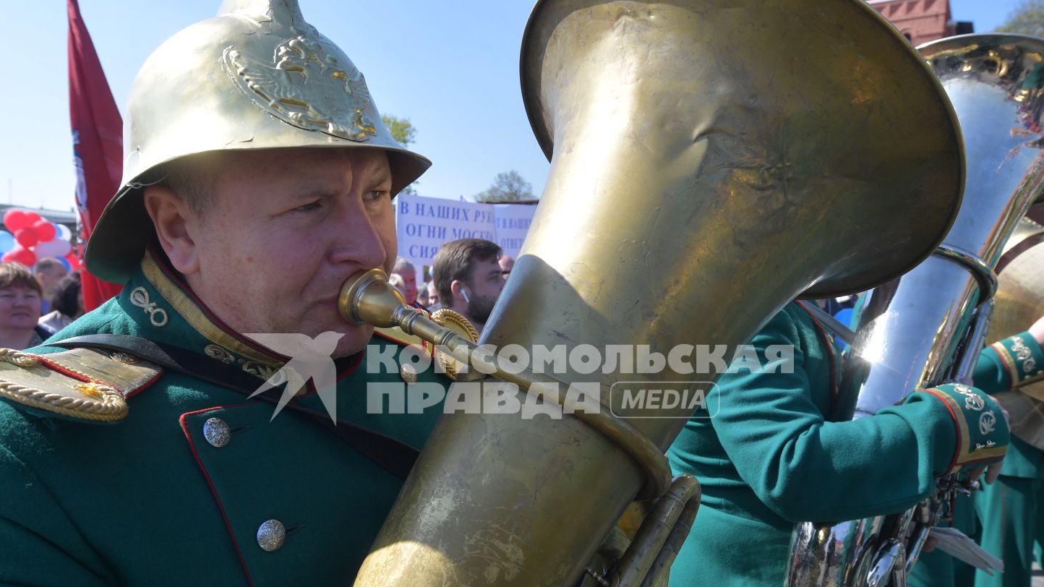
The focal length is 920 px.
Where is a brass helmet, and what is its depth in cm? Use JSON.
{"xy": [238, 105], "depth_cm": 75.9}
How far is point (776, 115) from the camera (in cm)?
81.4
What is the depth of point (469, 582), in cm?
70.5
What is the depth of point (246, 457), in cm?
80.5
